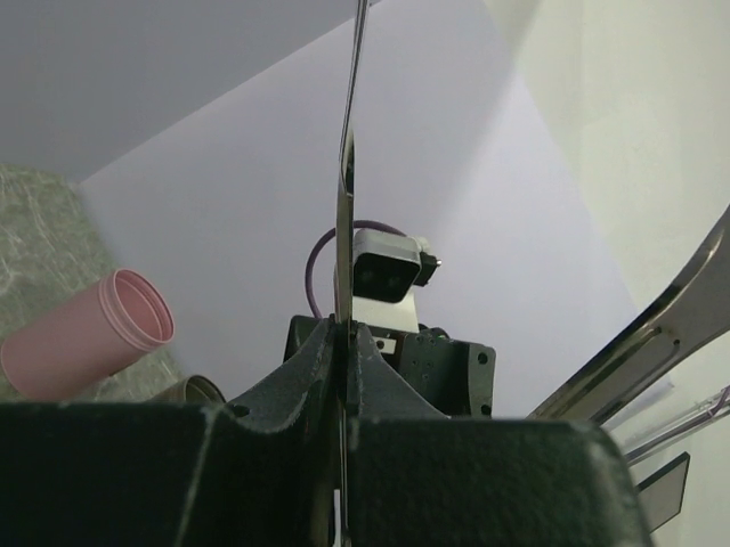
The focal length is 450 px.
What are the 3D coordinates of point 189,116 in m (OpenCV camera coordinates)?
(-0.344, -0.316, 0.879)

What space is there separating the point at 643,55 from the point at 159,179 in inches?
41.33

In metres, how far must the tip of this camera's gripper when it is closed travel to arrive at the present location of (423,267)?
0.141

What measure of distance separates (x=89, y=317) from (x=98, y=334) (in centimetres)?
2.2

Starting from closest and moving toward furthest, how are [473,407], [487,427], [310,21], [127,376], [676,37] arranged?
[487,427]
[473,407]
[127,376]
[310,21]
[676,37]

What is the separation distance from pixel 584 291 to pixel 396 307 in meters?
0.777

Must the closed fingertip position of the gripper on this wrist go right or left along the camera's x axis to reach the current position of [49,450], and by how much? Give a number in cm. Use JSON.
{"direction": "left", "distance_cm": 1.7}

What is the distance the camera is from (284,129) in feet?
2.883

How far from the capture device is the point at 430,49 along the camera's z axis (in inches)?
34.90

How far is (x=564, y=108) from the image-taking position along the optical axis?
3.094 feet

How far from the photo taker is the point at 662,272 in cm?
97.5

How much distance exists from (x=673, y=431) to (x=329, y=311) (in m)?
0.754

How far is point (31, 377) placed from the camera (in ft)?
1.644

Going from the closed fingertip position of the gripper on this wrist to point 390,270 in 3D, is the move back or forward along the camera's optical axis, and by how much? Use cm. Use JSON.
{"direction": "forward", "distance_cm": 12.8}

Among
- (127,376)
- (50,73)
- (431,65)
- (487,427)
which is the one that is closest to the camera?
(487,427)

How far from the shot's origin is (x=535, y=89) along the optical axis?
936mm

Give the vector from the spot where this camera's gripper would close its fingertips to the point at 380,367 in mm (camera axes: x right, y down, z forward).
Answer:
(10, 3, -48)

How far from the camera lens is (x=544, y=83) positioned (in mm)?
937

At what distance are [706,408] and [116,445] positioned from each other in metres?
1.156

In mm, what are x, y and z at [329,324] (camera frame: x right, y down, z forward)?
(-11, 15, 137)

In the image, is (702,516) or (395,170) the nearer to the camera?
(395,170)

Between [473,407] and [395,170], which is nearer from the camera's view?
[473,407]

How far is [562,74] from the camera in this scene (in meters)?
0.940

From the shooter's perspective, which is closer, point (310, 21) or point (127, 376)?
point (127, 376)

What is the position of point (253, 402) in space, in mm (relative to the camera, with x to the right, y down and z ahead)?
(-19, 22, 79)

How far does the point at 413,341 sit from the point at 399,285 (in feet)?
0.120

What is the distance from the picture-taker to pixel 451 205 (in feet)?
2.990
